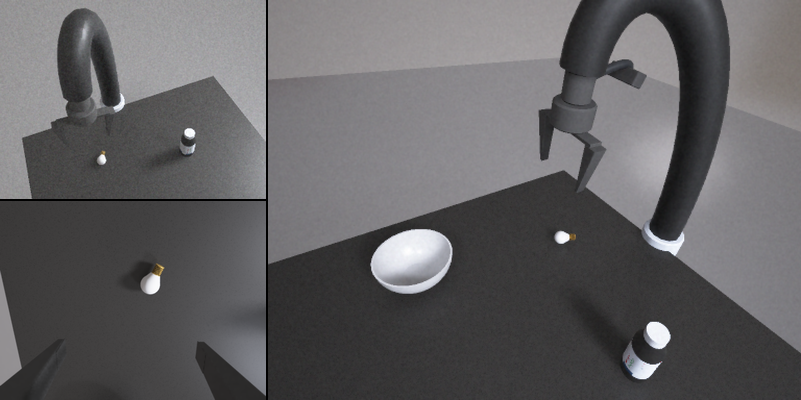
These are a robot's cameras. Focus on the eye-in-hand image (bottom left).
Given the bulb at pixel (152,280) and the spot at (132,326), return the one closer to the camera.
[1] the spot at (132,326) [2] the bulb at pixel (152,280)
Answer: [2] the bulb at pixel (152,280)
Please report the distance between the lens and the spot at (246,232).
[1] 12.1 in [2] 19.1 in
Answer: [1] 12.1 in
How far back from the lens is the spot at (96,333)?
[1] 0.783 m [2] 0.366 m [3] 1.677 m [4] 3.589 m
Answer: [2] 0.366 m
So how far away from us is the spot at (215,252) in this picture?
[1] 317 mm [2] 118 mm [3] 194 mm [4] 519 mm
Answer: [1] 317 mm
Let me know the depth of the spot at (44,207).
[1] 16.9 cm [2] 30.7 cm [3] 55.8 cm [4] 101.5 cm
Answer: [2] 30.7 cm
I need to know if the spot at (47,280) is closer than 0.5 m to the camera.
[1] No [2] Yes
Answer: [2] Yes
